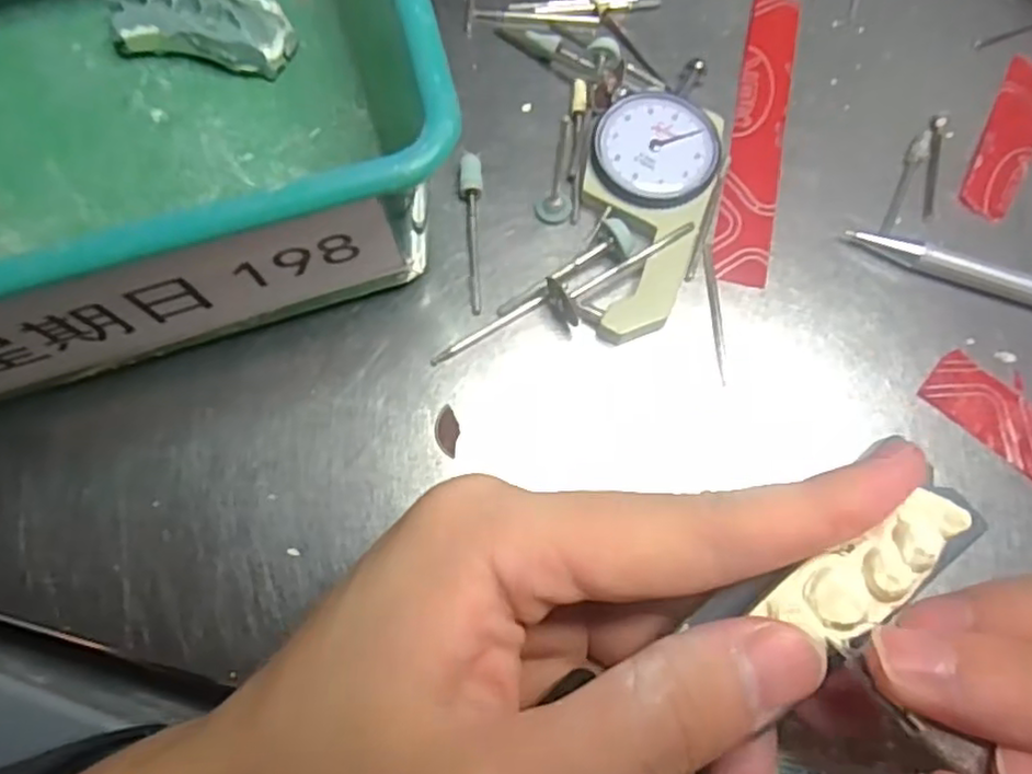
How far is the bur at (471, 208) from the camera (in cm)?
21.1
